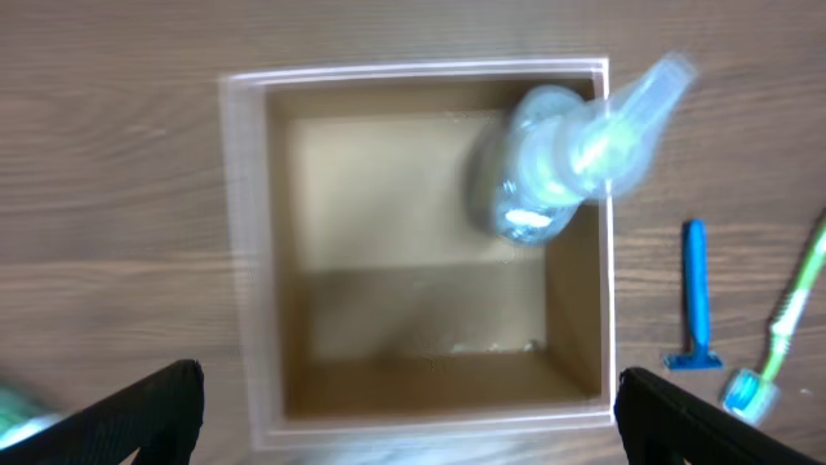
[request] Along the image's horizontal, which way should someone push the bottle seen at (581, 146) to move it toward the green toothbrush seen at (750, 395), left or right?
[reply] Right.
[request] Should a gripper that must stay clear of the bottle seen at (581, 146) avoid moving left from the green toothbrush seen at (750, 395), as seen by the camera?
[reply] Yes.
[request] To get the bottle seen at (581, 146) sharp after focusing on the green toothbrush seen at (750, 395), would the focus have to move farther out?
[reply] No.
